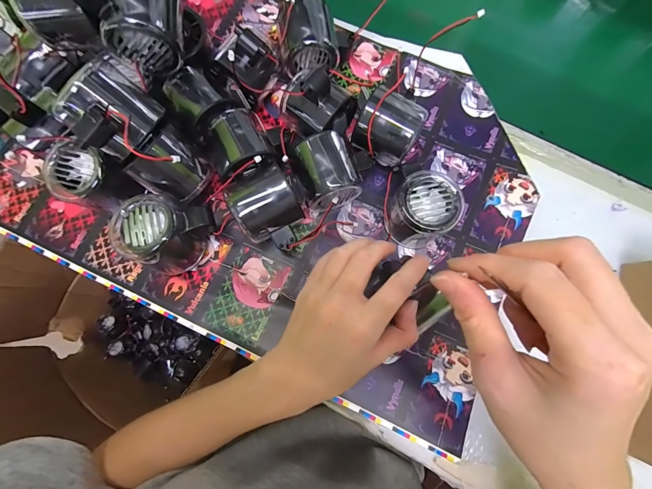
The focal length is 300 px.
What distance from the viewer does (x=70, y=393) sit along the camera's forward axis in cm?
65.6

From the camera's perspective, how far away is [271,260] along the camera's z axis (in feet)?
0.95

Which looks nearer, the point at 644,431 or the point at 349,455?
the point at 644,431

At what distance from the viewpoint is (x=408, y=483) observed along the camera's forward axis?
36.5cm

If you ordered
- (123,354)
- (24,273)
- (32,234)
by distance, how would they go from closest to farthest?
(32,234) < (24,273) < (123,354)

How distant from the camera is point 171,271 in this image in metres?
0.29

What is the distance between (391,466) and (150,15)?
50.6cm

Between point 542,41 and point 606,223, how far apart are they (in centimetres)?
46.4

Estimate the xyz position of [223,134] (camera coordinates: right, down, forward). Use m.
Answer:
(-0.090, -0.097, 0.263)

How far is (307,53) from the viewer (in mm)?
290

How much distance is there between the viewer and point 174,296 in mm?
281

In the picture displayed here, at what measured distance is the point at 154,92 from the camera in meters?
0.27

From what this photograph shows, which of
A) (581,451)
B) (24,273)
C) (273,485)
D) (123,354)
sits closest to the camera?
(581,451)

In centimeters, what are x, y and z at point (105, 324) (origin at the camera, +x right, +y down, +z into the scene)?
(-57.1, 20.7, 77.5)

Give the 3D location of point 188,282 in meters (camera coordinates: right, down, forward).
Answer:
(-0.131, 0.036, 0.285)

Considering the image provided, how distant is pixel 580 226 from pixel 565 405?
0.868 ft

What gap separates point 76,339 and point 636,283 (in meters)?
1.02

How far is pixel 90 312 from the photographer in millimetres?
744

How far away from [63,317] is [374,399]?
78.2 centimetres

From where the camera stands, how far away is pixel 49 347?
65.0 centimetres

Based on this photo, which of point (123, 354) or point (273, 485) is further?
point (123, 354)

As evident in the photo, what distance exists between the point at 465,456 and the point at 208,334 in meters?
0.25
